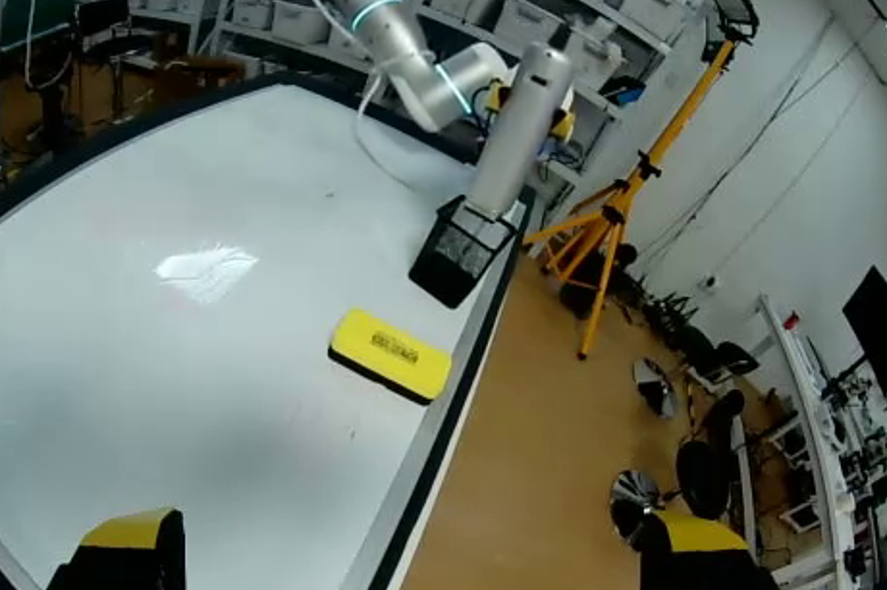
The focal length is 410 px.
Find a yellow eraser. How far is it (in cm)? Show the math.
Pixel: (378, 351)
Edges: (336, 330), (445, 384)
Size in the image = sqrt((445 - 336)**2 + (384 - 330)**2) = 122 px
Real size ~ 11.1 cm
Distance = focal length * real size / size in the image = 410 * 11.1 / 122 = 37.3 cm
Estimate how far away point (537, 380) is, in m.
1.628
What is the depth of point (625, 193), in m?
1.577
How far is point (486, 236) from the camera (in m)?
0.466
